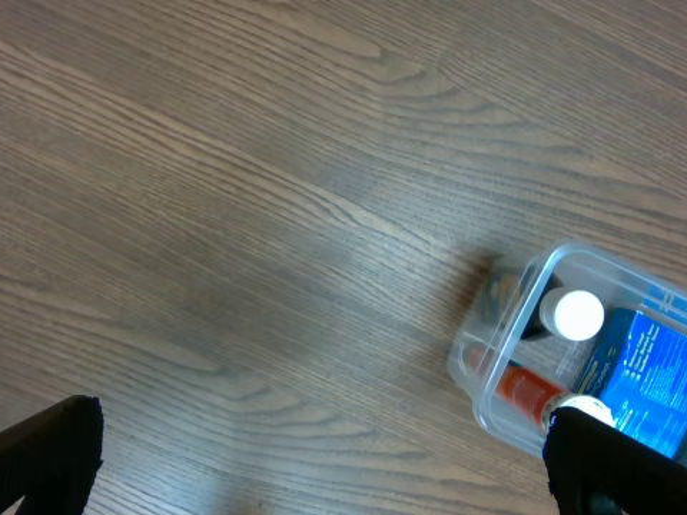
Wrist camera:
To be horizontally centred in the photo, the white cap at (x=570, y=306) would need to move left.
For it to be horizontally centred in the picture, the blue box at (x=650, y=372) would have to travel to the left.
